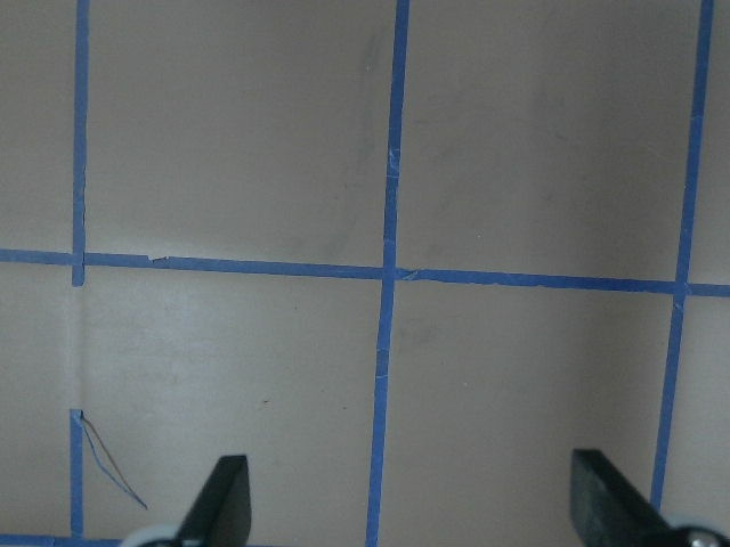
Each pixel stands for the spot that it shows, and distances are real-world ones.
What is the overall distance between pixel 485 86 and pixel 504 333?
197 mm

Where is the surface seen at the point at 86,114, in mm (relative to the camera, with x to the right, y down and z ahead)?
(-217, -123, 409)

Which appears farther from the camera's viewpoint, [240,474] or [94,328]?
[94,328]

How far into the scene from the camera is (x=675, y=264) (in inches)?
16.91

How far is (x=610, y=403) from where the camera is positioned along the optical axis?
0.439 metres

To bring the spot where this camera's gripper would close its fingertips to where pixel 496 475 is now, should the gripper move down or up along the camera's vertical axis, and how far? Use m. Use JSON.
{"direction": "down", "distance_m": 0.111}

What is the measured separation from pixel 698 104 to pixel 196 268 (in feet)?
1.373

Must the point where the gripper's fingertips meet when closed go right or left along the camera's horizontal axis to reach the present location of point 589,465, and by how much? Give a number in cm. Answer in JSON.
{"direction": "right", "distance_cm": 4.4}

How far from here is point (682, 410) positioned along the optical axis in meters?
0.441

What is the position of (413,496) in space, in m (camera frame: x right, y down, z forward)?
(0.038, 0.186, 0.443)

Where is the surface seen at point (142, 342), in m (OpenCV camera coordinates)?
(-0.181, 0.055, 0.426)

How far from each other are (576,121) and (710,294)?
7.09 inches

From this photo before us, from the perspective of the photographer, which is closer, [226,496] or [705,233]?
[226,496]

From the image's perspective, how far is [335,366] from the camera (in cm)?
43.2

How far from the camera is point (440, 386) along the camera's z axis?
435 millimetres

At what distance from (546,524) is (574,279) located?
209 mm

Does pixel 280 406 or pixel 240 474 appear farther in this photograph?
pixel 280 406

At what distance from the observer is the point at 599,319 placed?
0.432 metres

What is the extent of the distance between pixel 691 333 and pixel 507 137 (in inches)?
8.76

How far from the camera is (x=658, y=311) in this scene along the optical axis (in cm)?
43.3

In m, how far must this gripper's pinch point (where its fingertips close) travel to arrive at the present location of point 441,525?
0.329

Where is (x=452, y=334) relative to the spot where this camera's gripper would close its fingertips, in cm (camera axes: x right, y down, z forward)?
(5.7, -0.8, 27.1)

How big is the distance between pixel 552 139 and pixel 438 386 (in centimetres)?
21.8

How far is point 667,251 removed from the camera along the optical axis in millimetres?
428

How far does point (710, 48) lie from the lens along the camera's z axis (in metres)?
0.414
